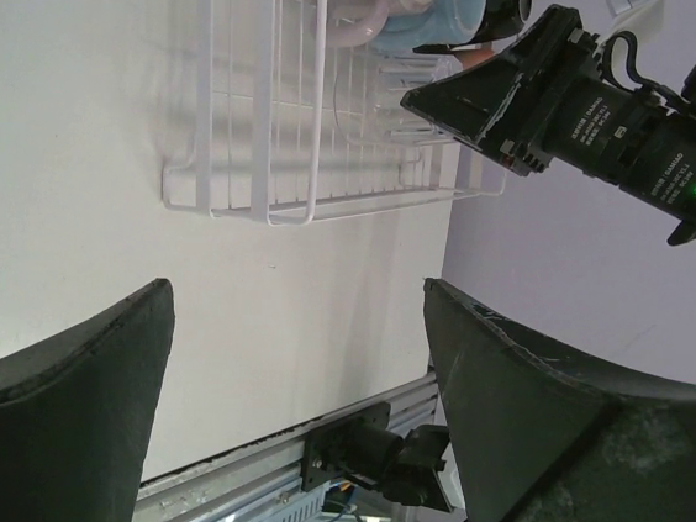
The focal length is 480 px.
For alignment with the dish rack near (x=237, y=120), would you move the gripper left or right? Left.
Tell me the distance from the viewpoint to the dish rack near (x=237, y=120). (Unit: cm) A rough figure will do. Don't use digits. Forty-one centimetres.
